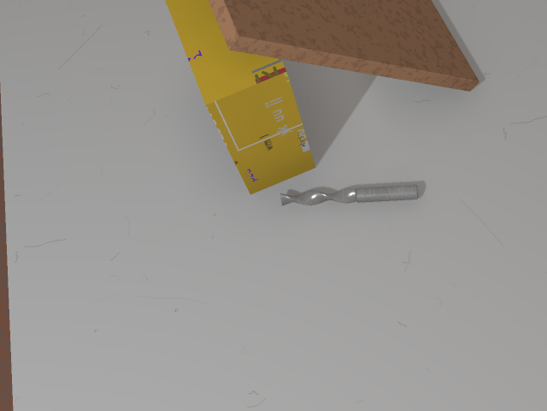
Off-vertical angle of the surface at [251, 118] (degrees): 0 deg
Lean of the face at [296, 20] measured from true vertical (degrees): 45 deg
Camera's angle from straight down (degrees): 26 deg
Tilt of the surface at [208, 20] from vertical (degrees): 90 deg
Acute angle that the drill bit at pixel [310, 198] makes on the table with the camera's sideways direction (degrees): 1 deg
